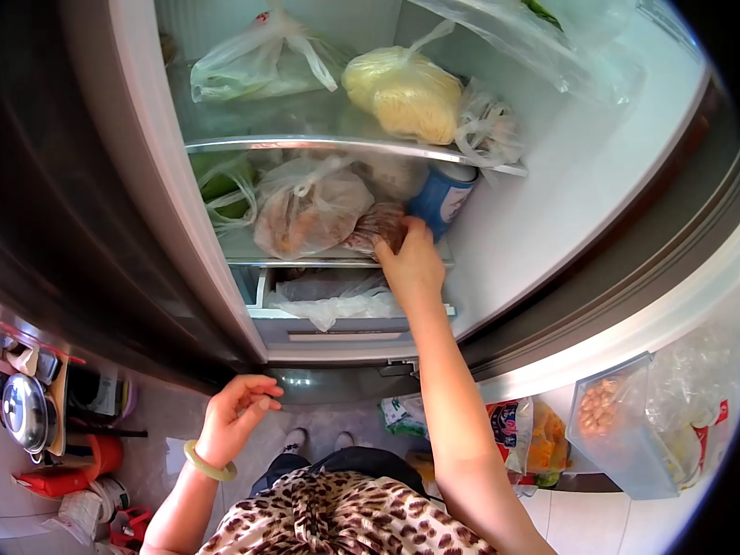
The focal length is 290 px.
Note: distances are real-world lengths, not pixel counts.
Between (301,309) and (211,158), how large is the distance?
285 millimetres

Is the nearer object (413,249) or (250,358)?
(413,249)

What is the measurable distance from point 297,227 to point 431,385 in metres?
0.29

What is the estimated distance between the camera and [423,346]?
34.8 centimetres

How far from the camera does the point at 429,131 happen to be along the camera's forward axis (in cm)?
24.8

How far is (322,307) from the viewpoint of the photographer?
39.2 centimetres

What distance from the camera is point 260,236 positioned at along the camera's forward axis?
0.38 m

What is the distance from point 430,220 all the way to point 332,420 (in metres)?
1.16

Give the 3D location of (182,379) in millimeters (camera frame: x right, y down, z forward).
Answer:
(-205, 117, 252)

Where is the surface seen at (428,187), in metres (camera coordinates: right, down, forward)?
(0.089, -0.132, 0.400)

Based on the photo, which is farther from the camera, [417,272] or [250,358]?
[250,358]

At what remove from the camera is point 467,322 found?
455 mm

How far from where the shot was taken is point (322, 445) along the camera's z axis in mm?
1224

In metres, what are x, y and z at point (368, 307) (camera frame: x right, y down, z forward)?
(-0.002, 0.045, 0.418)

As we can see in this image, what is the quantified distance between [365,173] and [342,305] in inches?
9.76

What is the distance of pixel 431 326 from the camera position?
34.4cm

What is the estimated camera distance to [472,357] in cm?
43.8

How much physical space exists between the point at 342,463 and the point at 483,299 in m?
0.38

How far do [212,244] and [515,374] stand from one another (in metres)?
0.40

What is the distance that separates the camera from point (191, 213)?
0.15 metres
